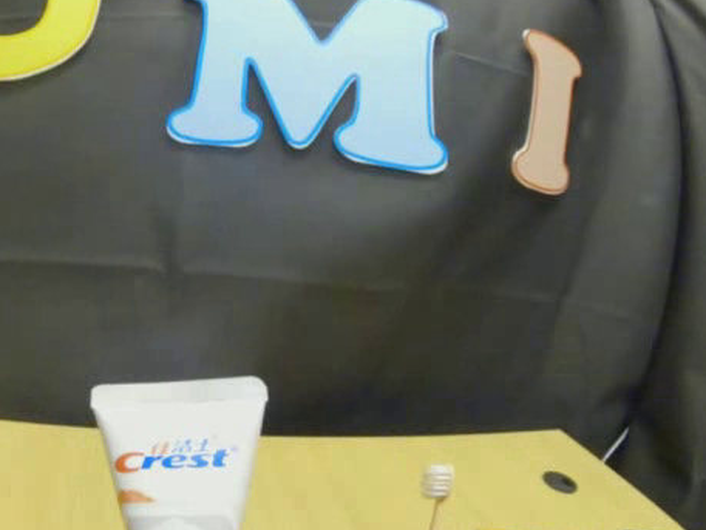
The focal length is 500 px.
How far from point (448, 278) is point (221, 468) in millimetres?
720

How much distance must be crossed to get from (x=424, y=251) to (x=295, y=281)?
0.212 metres

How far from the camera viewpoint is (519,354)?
2.850 feet

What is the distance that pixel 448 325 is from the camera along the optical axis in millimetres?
808

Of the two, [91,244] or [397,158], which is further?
[397,158]

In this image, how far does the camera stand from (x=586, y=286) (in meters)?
0.901

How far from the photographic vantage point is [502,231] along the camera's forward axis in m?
0.816

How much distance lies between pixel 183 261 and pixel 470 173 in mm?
478

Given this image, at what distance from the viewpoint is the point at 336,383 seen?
75.9cm

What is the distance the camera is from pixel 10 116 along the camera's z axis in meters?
0.555

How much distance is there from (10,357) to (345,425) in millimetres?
547

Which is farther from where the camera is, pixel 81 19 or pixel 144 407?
pixel 81 19

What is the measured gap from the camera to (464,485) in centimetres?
56.6

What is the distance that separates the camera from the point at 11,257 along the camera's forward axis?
569 millimetres

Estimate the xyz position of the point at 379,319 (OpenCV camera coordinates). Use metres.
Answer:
(0.042, 0.093, 0.767)

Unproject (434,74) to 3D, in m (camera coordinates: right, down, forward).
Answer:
(0.155, -0.346, 0.745)

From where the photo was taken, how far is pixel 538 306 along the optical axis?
86.4 cm

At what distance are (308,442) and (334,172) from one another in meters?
0.430

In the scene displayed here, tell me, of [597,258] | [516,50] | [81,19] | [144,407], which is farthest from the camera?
[597,258]

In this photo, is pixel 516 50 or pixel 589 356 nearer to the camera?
pixel 516 50

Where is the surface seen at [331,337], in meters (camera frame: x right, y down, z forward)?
(-0.032, 0.124, 0.745)

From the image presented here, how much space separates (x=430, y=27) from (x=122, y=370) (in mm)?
798

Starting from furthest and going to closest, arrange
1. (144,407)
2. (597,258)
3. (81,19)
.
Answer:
(597,258) > (81,19) > (144,407)
